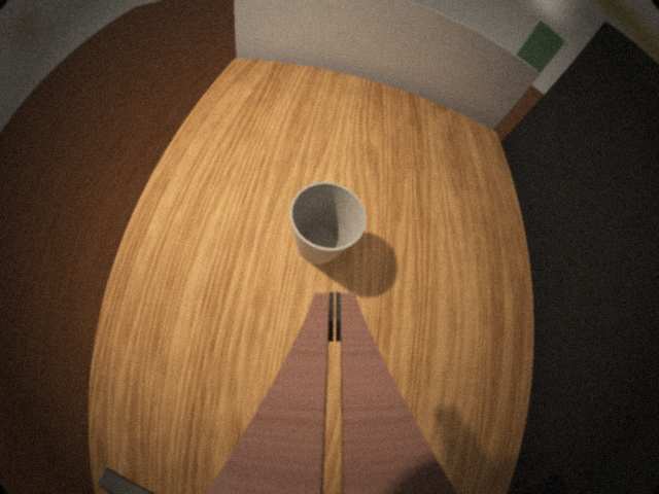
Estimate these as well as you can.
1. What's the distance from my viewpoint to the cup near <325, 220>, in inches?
about 14.0 in
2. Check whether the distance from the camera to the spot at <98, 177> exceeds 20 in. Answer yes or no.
yes
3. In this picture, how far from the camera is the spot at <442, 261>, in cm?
about 38.9 cm
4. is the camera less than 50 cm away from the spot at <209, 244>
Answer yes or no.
yes
